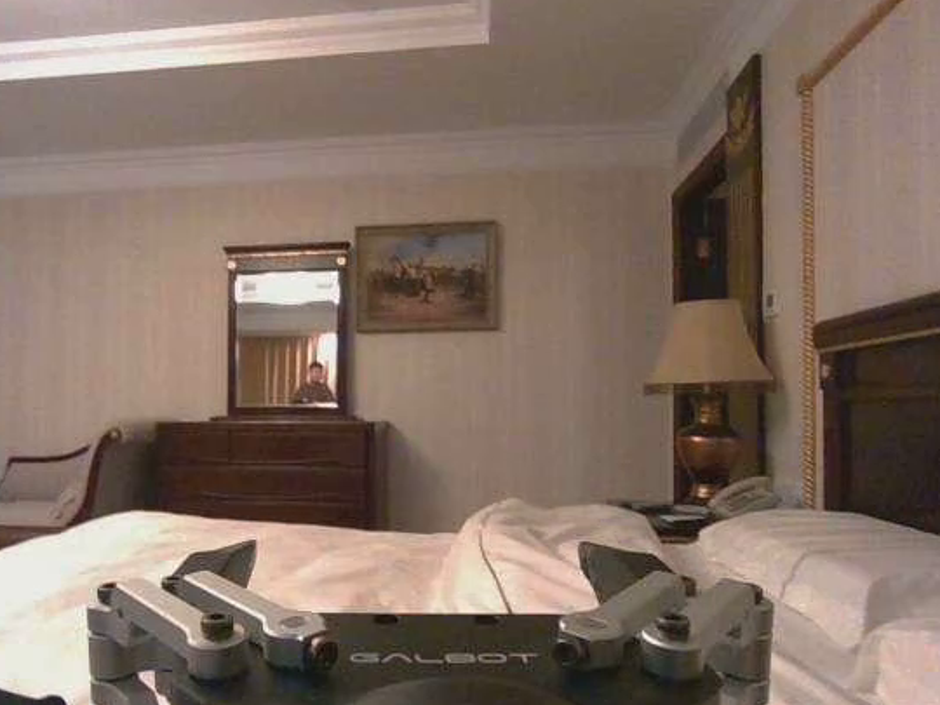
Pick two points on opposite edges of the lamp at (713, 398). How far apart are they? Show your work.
Actual size ≈ 55.5 cm
Edge pixels: (677, 303), (737, 459)
Size in pixels = √((737 - 677)² + (459 - 303)²) = 167 px
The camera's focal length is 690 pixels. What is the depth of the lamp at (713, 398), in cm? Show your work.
Distance = focal length × actual size / size in pixels = 690 × 55.5 / 167 = 229.3 cm
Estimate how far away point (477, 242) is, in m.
3.59
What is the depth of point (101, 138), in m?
3.66
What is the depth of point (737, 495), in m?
2.01
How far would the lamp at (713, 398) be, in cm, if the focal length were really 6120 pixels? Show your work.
Distance = focal length × actual size / size in pixels = 6120 × 55.5 / 167 = 2033.9 cm
